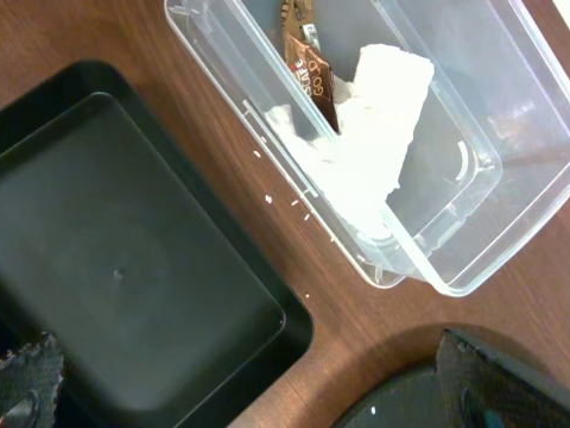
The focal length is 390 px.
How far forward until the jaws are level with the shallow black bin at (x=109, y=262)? roughly 19 cm
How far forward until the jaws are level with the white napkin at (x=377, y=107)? roughly 27 cm
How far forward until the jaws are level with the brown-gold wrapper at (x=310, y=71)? roughly 25 cm
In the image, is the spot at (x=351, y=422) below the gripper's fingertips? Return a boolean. true
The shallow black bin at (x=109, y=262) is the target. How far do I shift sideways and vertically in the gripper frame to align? left 11 cm, down 10 cm
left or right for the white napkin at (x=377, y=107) right
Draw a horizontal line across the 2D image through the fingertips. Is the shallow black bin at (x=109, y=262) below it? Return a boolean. false
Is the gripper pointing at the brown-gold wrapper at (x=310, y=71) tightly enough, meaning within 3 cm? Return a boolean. false
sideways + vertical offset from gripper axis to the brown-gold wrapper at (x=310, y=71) right 5 cm, up 4 cm
